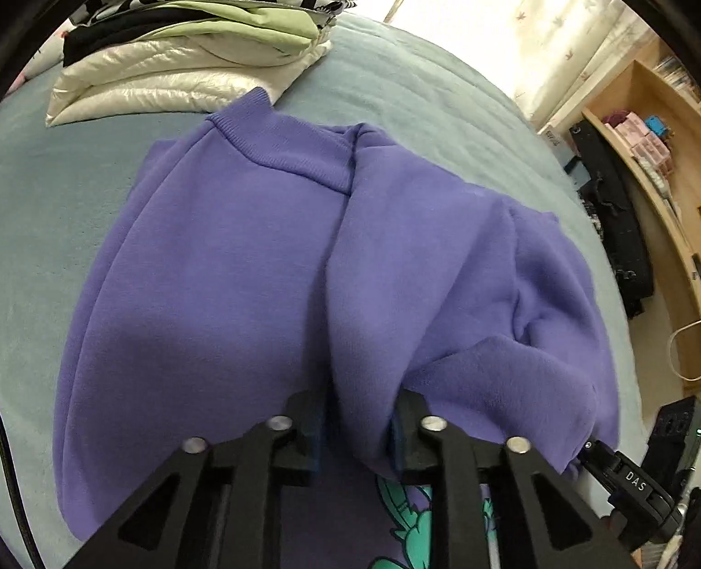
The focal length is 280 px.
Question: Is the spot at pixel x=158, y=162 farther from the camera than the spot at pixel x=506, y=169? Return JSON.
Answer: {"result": false}

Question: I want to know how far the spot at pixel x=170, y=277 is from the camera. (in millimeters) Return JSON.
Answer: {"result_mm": 94}

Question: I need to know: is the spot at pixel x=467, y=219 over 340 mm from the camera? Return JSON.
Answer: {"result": false}

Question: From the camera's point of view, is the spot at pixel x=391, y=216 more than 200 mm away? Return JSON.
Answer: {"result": false}

